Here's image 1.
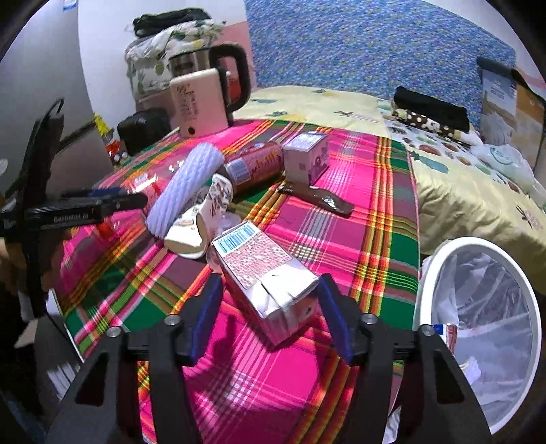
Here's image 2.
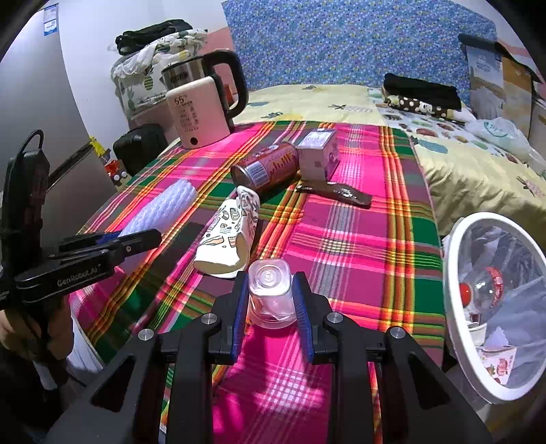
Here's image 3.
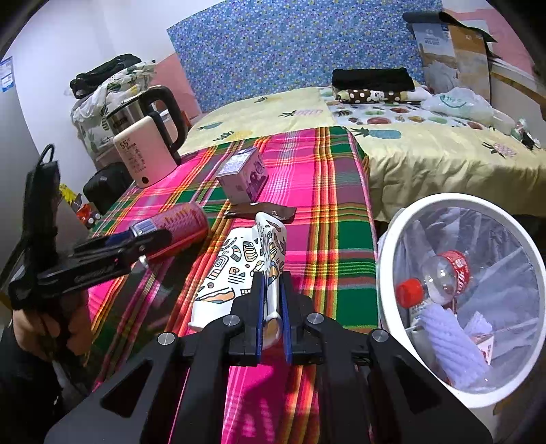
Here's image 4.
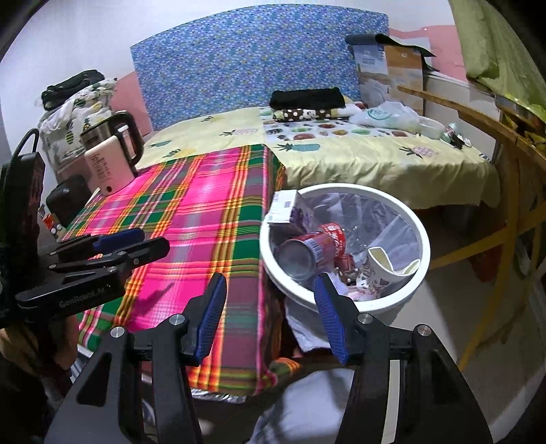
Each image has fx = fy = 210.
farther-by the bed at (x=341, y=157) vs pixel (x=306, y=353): 378mm
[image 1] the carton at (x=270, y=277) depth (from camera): 117mm
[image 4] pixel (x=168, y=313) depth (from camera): 213mm
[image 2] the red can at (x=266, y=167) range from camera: 241mm
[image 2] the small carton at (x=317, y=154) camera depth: 237mm
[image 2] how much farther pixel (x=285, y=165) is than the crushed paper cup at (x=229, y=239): 54mm
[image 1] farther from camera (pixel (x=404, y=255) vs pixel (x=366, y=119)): Pixel (x=366, y=119)
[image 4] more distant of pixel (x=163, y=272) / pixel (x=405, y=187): Pixel (x=405, y=187)
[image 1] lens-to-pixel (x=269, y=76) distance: 1243mm
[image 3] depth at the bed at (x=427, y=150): 404mm
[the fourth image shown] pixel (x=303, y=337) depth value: 243mm
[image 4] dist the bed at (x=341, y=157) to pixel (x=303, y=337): 569mm
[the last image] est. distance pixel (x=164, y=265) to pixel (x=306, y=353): 235mm
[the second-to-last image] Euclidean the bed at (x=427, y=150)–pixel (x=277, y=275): 552mm
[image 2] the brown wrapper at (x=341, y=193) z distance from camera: 232mm
